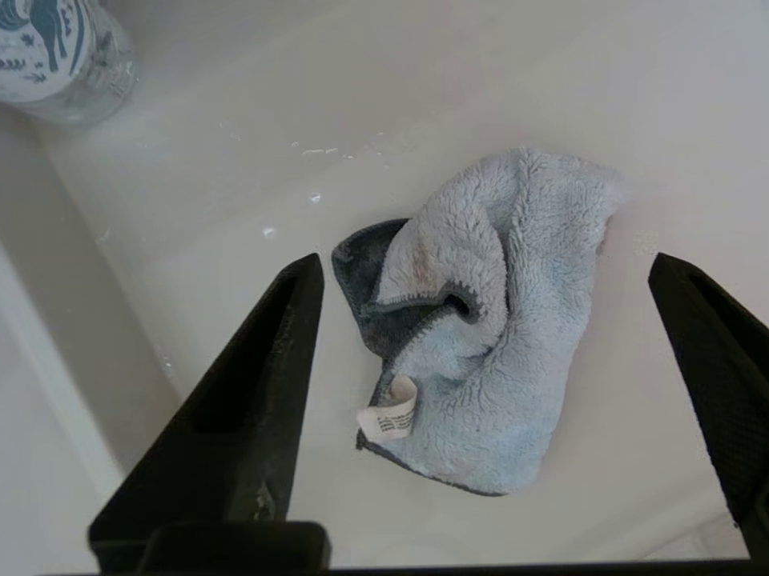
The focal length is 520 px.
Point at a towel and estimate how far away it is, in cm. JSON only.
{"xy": [465, 278], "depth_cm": 18.4}
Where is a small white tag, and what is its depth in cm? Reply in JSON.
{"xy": [384, 421], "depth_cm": 23.2}
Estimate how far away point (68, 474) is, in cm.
31.8
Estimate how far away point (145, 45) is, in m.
0.279
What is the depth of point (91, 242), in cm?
27.4
